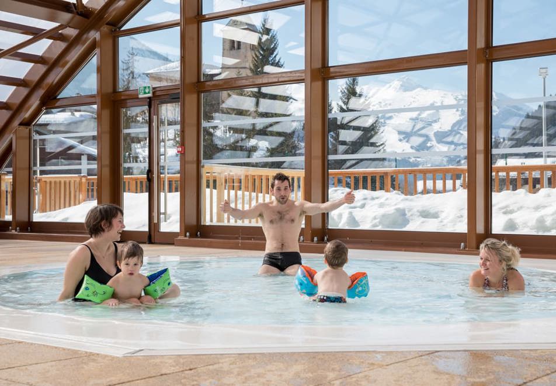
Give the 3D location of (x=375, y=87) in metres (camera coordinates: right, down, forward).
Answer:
(1.22, -1.33, 8.05)

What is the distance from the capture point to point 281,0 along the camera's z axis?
876 centimetres

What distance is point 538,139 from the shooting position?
687 centimetres

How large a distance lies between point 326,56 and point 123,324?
20.3ft

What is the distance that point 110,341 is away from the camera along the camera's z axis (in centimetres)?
242

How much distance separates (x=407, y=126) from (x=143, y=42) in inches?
185

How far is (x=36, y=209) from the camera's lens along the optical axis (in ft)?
37.6

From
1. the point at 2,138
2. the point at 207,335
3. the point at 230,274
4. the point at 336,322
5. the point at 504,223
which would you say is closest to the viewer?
the point at 207,335

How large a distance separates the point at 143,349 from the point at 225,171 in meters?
7.08

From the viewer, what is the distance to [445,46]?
7.55 meters

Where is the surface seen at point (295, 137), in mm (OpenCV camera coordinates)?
(231, -739, 8555)

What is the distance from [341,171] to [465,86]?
1853 mm

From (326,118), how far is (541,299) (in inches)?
187

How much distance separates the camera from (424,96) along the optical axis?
767 centimetres

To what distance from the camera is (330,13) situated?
27.6ft

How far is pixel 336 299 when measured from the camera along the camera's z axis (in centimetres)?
383

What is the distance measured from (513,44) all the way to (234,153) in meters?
4.02

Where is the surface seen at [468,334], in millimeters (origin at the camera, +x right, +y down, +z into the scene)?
(747, 557, 2512)

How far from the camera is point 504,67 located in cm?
709

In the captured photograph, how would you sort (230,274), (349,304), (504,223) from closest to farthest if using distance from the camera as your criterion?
1. (349,304)
2. (230,274)
3. (504,223)

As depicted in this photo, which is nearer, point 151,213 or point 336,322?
point 336,322

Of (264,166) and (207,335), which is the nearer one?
(207,335)

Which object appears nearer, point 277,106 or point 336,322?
point 336,322
